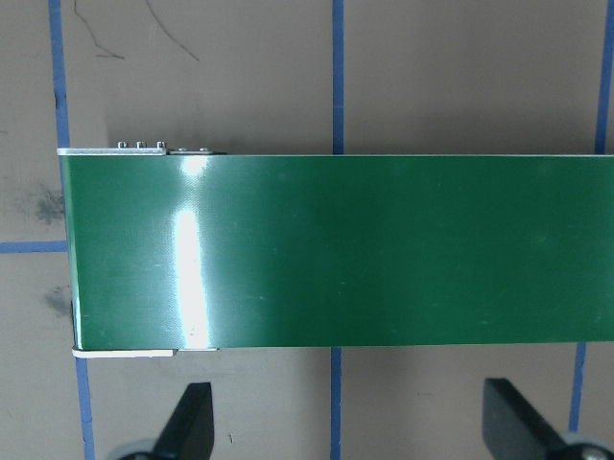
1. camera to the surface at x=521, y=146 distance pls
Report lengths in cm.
approx. 41 cm
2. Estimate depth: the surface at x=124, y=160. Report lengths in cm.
approx. 33 cm
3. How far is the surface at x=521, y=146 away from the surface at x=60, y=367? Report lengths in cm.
approx. 48 cm
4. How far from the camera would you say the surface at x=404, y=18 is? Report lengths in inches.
approx. 15 in
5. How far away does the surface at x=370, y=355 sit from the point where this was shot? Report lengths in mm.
approx. 430 mm
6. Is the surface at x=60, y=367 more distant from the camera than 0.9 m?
no
